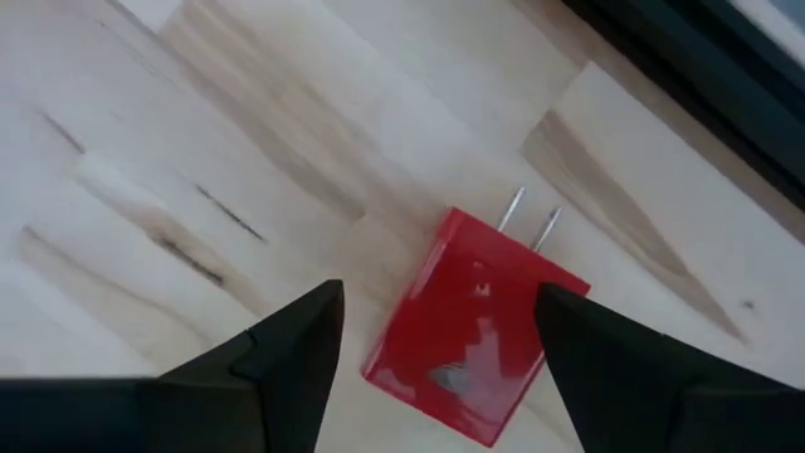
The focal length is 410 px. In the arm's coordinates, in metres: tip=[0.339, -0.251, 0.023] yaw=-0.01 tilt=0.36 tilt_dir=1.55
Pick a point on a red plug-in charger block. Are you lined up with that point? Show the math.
Red plug-in charger block: pixel (457, 357)
Going straight down, the gripper lands at: (436, 288)
Error right in the picture: about 0.007 m
Error up in the picture: about -0.021 m
Picture right, in the arm's axes = (cos(yaw), sin(yaw)) = (cos(-0.01), sin(-0.01)) = (1.000, -0.010)
Picture up, in the arm's axes = (-sin(yaw), cos(yaw)) = (0.010, 1.000)
Move = error right * picture right + error up * picture up = 0.007 * (1.000, -0.010) + (-0.021) * (0.010, 1.000) = (0.007, -0.021) m
Goal = tip + move = (0.339, -0.251) + (0.007, -0.021) = (0.346, -0.272) m
Length of the move = sqrt(0.007^2 + (-0.021)^2) = 0.022 m
Lined up (within 0.02 m)? 0.022 >= 0.02, so no
